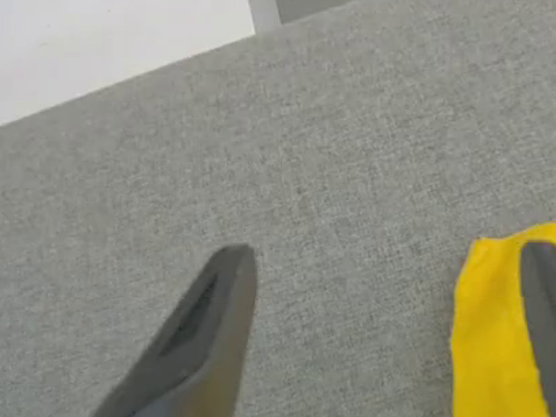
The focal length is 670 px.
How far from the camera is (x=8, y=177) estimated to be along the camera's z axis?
235 millimetres

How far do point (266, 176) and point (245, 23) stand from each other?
0.33m

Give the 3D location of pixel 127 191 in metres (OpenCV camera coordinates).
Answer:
(-0.047, -0.005, 0.216)

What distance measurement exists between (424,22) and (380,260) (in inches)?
3.32

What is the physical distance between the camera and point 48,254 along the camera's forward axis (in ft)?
0.70

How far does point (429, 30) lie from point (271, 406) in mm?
126

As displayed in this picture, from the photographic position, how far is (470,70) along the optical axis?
198 mm

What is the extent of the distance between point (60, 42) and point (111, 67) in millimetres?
56

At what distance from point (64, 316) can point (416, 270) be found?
0.10 meters

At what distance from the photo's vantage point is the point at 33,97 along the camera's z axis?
54.2 centimetres

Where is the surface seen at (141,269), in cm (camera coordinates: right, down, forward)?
(-4.0, 1.8, 20.1)

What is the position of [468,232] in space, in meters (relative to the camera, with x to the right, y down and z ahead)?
(0.051, 0.006, 0.174)

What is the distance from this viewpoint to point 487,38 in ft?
0.66

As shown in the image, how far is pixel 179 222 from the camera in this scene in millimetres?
204

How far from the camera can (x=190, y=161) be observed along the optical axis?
21.4 cm

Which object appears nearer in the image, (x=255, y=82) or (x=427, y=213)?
(x=427, y=213)

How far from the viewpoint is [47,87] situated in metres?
0.54

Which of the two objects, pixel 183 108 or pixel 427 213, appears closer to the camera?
pixel 427 213

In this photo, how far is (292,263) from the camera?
18.6 cm
